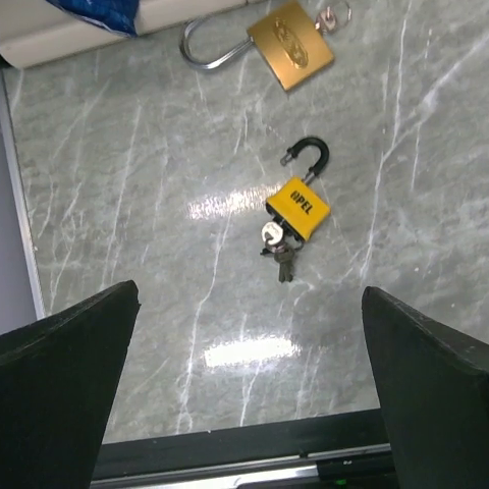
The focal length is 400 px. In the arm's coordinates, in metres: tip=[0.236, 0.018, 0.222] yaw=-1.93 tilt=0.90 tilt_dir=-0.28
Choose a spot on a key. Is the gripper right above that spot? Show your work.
Key: pixel (284, 257)
Going straight down, the gripper lands at: (282, 271)
Error right in the image: about 0.002 m
Error up in the image: about 0.012 m
Image right, in the arm's axes = (cos(yaw), sin(yaw)) = (cos(-1.93), sin(-1.93)) = (-0.352, -0.936)
Image up, in the arm's axes = (-sin(yaw), cos(yaw)) = (0.936, -0.352)
Move = error right * image right + error up * image up = 0.002 * (-0.352, -0.936) + 0.012 * (0.936, -0.352) = (0.011, -0.006) m
Goal = tip + move = (0.236, 0.018) + (0.011, -0.006) = (0.247, 0.012) m
Length of the move = sqrt(0.011^2 + (-0.006)^2) = 0.013 m
Lined up (within 0.02 m)? 0.013 < 0.02, so yes
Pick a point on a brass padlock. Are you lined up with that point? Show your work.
Brass padlock: pixel (291, 45)
Going straight down, the gripper lands at: (282, 271)
Error right in the image: about 0.007 m
Error up in the image: about 0.197 m
Image right, in the arm's axes = (cos(yaw), sin(yaw)) = (cos(-1.93), sin(-1.93)) = (-0.352, -0.936)
Image up, in the arm's axes = (-sin(yaw), cos(yaw)) = (0.936, -0.352)
Move = error right * image right + error up * image up = 0.007 * (-0.352, -0.936) + 0.197 * (0.936, -0.352) = (0.182, -0.076) m
Goal = tip + move = (0.236, 0.018) + (0.182, -0.076) = (0.418, -0.058) m
Length of the move = sqrt(0.182^2 + (-0.076)^2) = 0.197 m
Lined up (within 0.02 m)? 0.197 >= 0.02, so no
